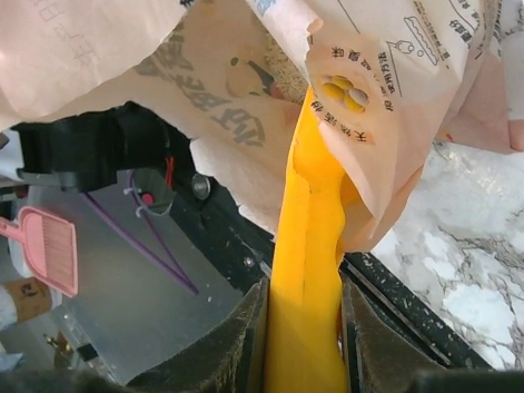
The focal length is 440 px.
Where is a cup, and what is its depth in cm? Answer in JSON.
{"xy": [1, 306], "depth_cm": 71.6}
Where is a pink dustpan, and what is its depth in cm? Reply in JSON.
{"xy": [48, 237], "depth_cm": 73.4}
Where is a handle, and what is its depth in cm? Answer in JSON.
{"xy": [1, 225], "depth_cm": 77.4}
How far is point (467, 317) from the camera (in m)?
0.345
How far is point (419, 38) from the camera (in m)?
0.187
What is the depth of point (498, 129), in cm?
29.1
